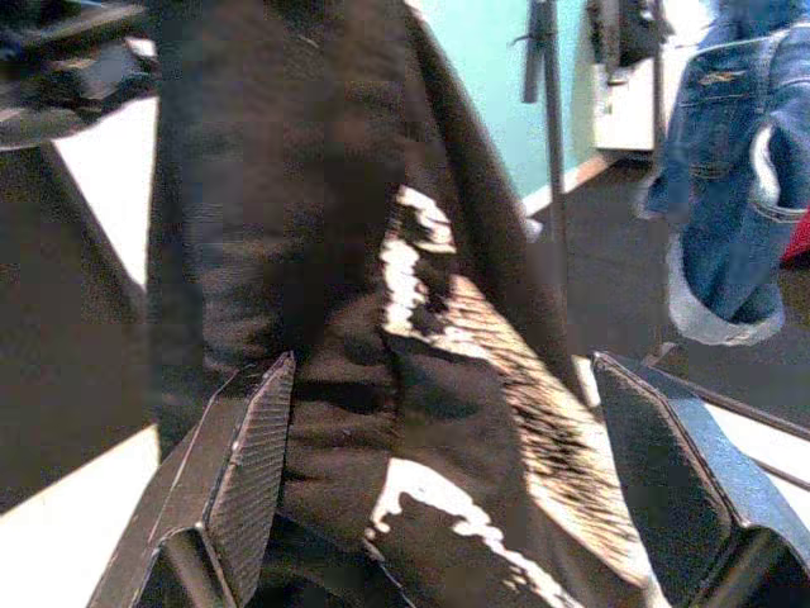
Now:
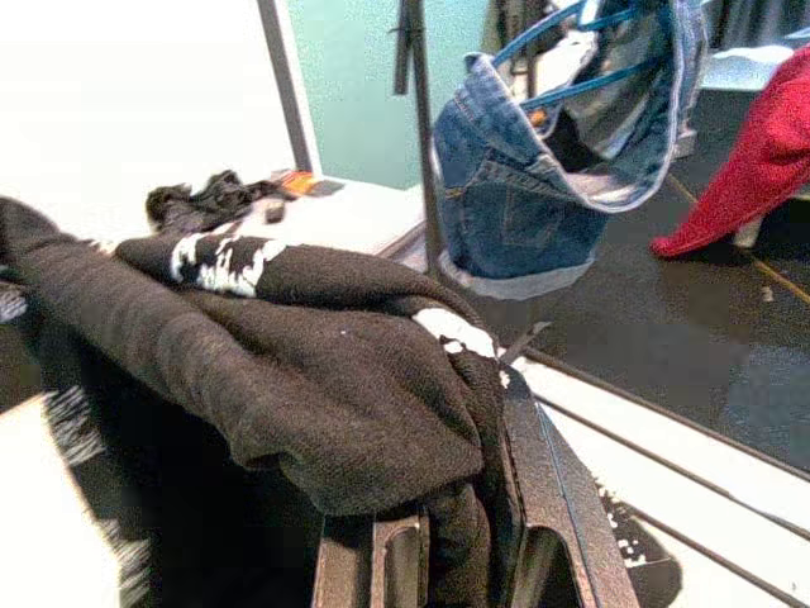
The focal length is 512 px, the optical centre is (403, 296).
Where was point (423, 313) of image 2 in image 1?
moved
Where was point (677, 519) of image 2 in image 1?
out of view
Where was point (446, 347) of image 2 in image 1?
moved
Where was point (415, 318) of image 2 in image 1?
moved
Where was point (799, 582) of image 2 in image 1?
out of view
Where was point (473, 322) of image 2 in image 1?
moved
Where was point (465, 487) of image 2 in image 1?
on the gripper
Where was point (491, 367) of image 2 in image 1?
on the gripper
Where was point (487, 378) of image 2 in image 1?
on the gripper
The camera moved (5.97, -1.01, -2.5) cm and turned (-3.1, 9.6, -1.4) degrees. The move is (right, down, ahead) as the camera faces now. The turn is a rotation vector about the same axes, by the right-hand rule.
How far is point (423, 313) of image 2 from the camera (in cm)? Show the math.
Match in image 1: it moved, so can't triangulate
Estimated depth ≈ 8.5 cm
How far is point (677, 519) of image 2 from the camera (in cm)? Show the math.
Match in image 1: out of view, so can't triangulate
Estimated depth ≈ 84.5 cm
